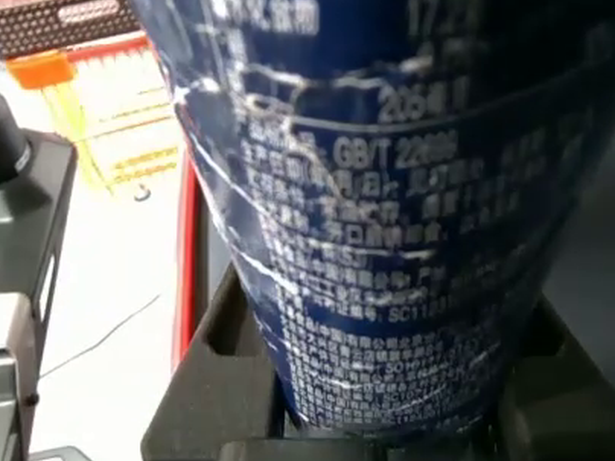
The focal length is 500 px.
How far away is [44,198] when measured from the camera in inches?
18.75

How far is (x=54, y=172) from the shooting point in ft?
1.631

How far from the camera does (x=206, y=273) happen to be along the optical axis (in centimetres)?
25.2

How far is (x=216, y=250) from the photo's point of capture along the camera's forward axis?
26.1cm

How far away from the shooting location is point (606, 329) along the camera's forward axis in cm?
21.5

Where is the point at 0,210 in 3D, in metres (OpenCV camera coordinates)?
(-0.274, -0.018, 0.457)

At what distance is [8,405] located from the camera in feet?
1.222

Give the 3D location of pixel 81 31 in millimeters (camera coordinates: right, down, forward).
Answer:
(-284, -252, 634)

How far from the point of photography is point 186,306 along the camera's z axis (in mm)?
240

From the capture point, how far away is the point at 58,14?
2.018 feet

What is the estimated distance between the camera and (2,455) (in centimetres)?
34.9
